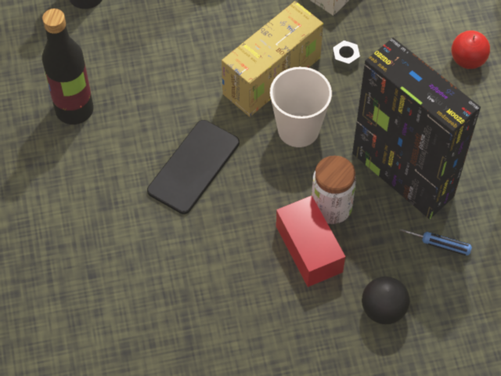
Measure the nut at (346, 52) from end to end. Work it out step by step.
Real span: about 4.6 cm
Endpoints: (346, 41), (346, 70)
Apparent span = 70 - 41 = 29 px
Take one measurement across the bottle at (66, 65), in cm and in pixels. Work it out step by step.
Real span: about 5.8 cm
Endpoints: (45, 70), (84, 62)
Apparent span = sqrt((84 - 45)^2 + (70 - 62)^2) = 40 px
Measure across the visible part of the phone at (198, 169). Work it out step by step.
Real span: about 7.5 cm
Endpoints: (174, 152), (212, 180)
Apparent span = sqrt((212 - 174)^2 + (180 - 152)^2) = 47 px
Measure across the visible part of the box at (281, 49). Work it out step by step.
Real span: about 18.3 cm
Endpoints: (226, 96), (318, 19)
Apparent span = sqrt((318 - 226)^2 + (96 - 19)^2) = 120 px
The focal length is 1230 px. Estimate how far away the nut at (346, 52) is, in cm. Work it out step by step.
Distance = focal length * real span / apparent span = 1230 * 4.6 / 29 = 195.1 cm
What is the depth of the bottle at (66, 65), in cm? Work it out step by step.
Distance = focal length * real span / apparent span = 1230 * 5.8 / 40 = 178.3 cm
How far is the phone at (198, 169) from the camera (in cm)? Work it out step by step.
Distance = focal length * real span / apparent span = 1230 * 7.5 / 47 = 196.3 cm
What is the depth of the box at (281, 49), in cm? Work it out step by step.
Distance = focal length * real span / apparent span = 1230 * 18.3 / 120 = 187.6 cm
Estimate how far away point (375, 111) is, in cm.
172.9
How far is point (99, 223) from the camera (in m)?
1.813
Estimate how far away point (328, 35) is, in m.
1.981
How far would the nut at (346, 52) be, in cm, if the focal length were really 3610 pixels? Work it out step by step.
Distance = focal length * real span / apparent span = 3610 * 4.6 / 29 = 572.6 cm
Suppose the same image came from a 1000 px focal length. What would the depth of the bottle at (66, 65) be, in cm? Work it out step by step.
Distance = focal length * real span / apparent span = 1000 * 5.8 / 40 = 145.0 cm
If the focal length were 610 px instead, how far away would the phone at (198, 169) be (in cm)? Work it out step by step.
Distance = focal length * real span / apparent span = 610 * 7.5 / 47 = 97.3 cm
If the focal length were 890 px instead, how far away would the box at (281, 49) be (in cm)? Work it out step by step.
Distance = focal length * real span / apparent span = 890 * 18.3 / 120 = 135.7 cm
